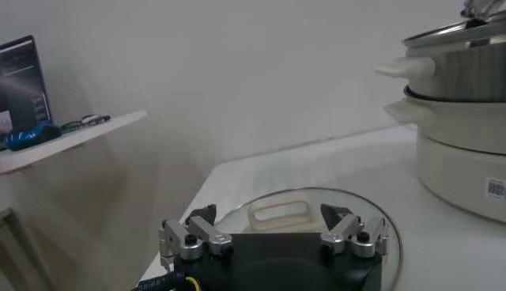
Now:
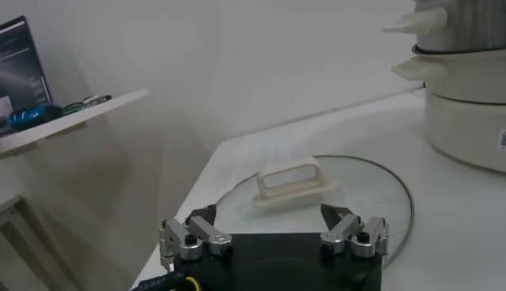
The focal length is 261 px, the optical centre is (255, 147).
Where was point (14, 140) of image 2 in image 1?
[8, 163]
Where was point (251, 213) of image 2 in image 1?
hidden
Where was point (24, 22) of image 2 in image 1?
[32, 41]
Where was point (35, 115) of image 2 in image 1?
[33, 135]
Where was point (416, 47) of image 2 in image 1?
[407, 88]
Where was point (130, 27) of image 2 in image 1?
[134, 49]
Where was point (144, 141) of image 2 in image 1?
[140, 160]
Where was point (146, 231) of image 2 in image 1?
[137, 250]
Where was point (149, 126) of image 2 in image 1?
[146, 145]
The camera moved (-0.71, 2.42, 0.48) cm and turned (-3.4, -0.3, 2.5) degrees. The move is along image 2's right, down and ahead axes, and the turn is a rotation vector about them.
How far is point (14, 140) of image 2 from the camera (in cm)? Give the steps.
Same point in image 1: (8, 163)
Lens distortion: small
Without the rotation = (8, 163) rotated by (3.4, 0.3, -2.5) degrees = (12, 158)
Parallax in y = 158 − 140 = 18 px
Pixels from centre = 158 − 147 = 11 px
Depth = (focal length × move down − pixels from centre × move ahead) ÷ parallax = (261 × 2.42 − 11 × 0.48) ÷ 18 = (631.62 − 5.28) ÷ 18 = 626.34 ÷ 18 = 34.8 cm
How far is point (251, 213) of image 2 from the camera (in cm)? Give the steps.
Same point in image 1: hidden, so can't triangulate
Depth by eye ≈ 38.3 cm
